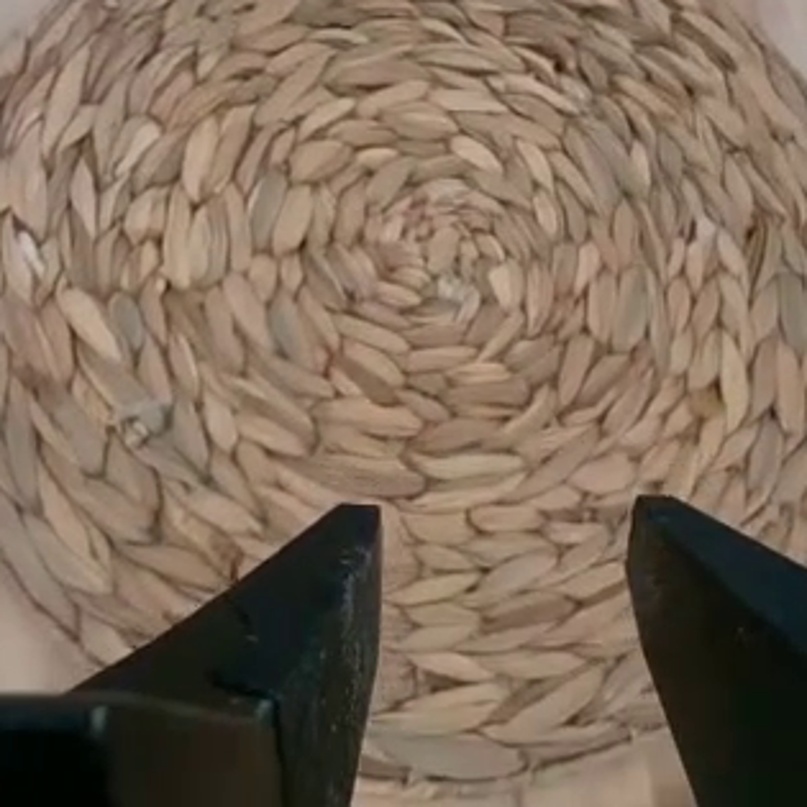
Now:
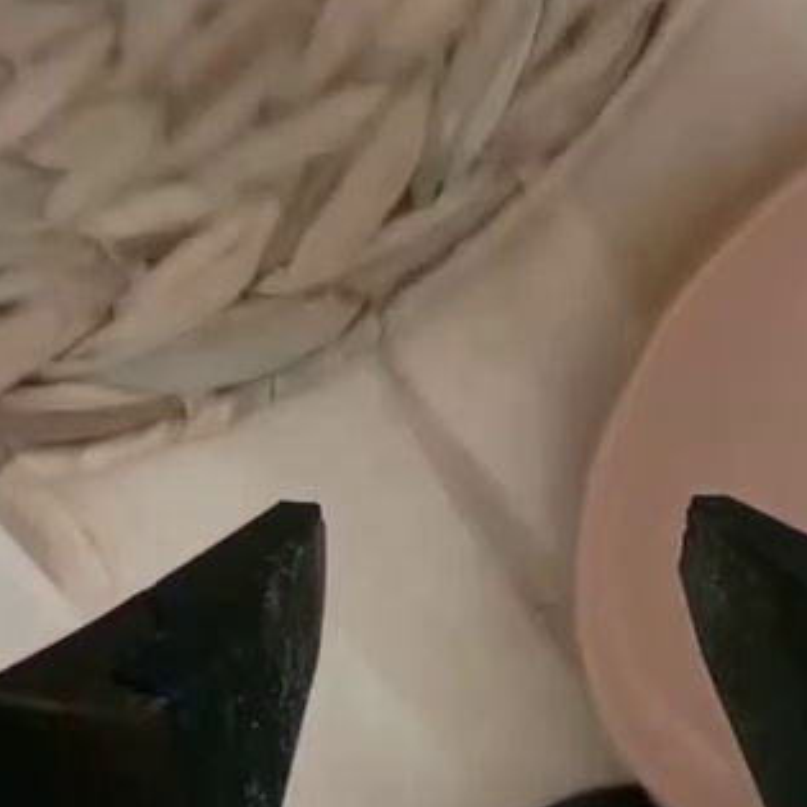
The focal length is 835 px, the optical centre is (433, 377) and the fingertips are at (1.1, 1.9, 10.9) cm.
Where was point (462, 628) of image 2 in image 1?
out of view
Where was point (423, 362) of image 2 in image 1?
out of view
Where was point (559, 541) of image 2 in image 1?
out of view
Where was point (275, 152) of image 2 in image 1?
[522, 666]
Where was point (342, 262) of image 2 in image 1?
[531, 735]
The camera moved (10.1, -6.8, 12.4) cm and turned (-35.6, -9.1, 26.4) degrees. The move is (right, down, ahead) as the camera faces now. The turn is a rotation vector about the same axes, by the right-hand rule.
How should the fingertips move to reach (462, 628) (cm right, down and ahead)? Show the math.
In image 1: out of view, so can't triangulate
Depth ≈ 18.0 cm
Right of the camera = (x − centre x) × depth / focal length = (462 − 433) × 18.0 / 835 = 0.6 cm
Down from the camera = (y − centre y) × depth / focal length = (628 − 377) × 18.0 / 835 = 5.4 cm
From the fingertips = (right, down, depth) − fingertips = (0.6, 5.4, 18.0) − (1.1, 1.9, 10.9) = (-0.5, 3.5, 7.1) cm
Between the fingers? no
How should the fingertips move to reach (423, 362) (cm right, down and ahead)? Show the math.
In image 1: out of view, so can't triangulate
Depth ≈ 16.1 cm
Right of the camera = (x − centre x) × depth / focal length = (423 − 433) × 16.1 / 835 = -0.2 cm
Down from the camera = (y − centre y) × depth / focal length = (362 − 377) × 16.1 / 835 = -0.3 cm
From the fingertips = (right, down, depth) − fingertips = (-0.2, -0.3, 16.1) − (1.1, 1.9, 10.9) = (-1.3, -2.2, 5.2) cm
Between the fingers? no
